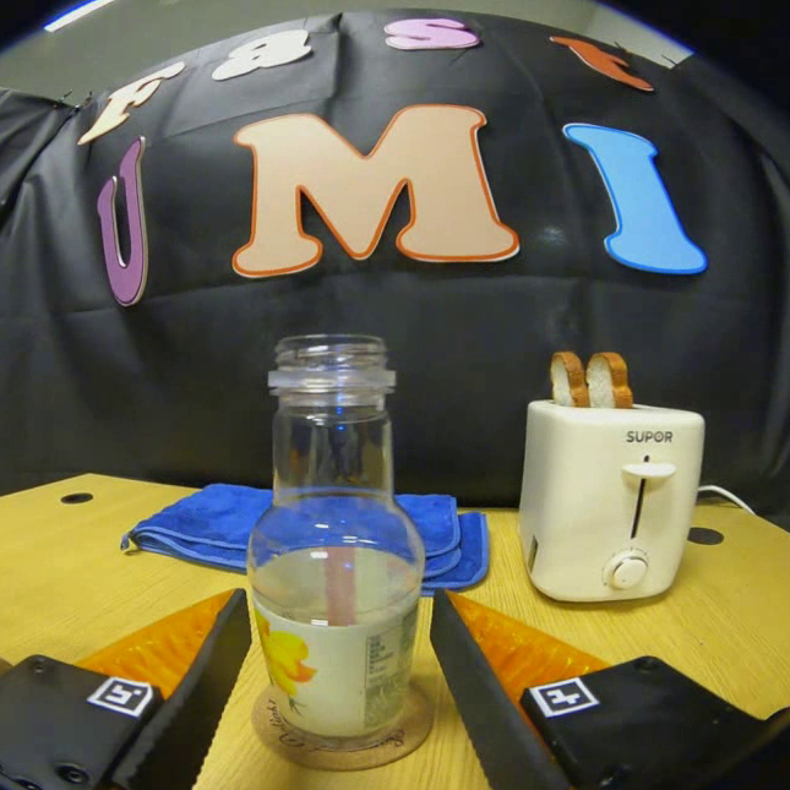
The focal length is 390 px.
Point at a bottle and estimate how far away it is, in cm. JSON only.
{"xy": [336, 567], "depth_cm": 10.7}
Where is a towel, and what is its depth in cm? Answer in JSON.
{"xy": [219, 523], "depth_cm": 40.4}
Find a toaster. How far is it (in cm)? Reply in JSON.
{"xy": [608, 500], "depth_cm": 21.7}
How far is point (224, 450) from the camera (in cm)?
56.6
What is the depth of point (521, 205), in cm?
37.4
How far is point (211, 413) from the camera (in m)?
0.56
